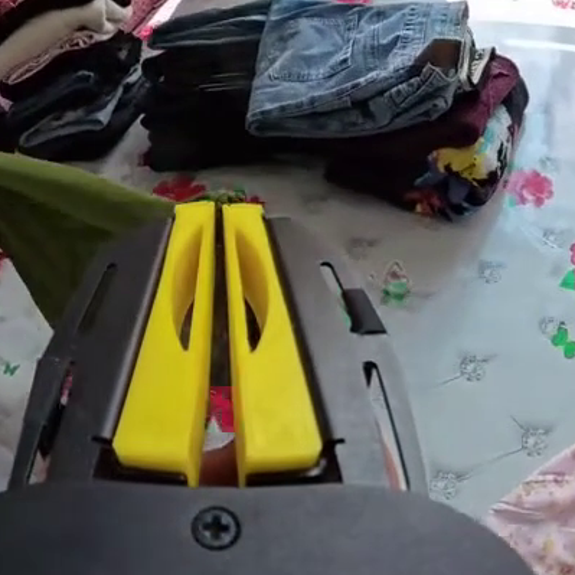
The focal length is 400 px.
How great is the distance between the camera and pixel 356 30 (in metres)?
0.555

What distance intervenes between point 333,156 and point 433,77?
0.235 m

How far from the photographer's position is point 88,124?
80.9 centimetres

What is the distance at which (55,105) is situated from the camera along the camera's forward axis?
2.563ft

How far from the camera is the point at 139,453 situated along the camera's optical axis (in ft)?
0.199

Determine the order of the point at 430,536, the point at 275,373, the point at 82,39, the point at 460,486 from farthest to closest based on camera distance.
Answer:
1. the point at 82,39
2. the point at 460,486
3. the point at 275,373
4. the point at 430,536

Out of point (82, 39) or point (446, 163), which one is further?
point (82, 39)

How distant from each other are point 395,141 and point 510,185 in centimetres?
22.5

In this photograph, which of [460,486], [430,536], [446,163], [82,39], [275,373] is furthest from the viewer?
[82,39]

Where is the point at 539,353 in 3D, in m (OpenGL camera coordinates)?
(0.333, -0.096, -0.490)

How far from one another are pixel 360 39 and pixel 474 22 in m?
0.518

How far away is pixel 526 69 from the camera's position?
2.321 ft

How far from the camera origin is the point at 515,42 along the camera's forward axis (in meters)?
0.754

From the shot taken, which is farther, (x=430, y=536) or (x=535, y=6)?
(x=535, y=6)

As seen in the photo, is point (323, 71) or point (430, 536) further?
point (323, 71)

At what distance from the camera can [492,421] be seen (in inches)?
18.48

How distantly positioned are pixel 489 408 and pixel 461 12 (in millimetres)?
544

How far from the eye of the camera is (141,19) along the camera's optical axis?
127.6 cm

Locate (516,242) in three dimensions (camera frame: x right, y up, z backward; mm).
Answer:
(345, 53, -564)

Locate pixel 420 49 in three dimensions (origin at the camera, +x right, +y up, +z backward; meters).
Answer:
(0.193, 0.305, -0.473)

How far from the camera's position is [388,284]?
23.18 inches

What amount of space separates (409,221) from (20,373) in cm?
75.2

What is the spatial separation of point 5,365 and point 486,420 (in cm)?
82.9
